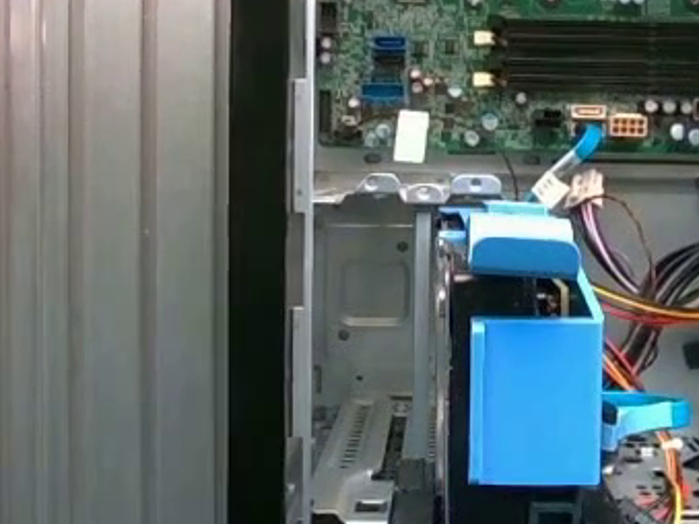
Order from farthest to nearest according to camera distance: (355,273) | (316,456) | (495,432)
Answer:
(355,273), (316,456), (495,432)

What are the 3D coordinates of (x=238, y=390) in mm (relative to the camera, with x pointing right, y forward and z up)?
(-35, 277, -41)

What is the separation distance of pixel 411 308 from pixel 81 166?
194mm

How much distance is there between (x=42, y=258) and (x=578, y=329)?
0.402m

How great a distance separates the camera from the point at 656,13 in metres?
0.393

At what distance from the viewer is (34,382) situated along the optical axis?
476 millimetres

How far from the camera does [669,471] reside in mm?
343

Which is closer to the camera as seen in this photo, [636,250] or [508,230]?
[508,230]

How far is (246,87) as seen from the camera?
0.868 ft

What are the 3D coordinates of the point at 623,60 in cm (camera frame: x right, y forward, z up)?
(13.8, 39.2, 10.1)

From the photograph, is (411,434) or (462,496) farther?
(411,434)

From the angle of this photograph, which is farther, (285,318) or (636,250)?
(636,250)

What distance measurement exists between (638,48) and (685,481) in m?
0.209

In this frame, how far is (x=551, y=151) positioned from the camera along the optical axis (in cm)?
40.8

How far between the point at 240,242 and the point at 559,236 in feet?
0.537

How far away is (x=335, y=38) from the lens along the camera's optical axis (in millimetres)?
410

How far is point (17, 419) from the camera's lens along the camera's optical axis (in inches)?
18.78

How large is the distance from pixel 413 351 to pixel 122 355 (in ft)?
0.520

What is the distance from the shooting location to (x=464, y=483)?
12.8cm

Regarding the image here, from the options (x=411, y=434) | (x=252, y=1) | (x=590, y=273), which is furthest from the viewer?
(x=590, y=273)

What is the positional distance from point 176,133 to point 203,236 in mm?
57

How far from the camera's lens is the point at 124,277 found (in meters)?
0.461

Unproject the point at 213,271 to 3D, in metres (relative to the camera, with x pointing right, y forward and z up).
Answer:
(-0.072, 0.455, -0.004)
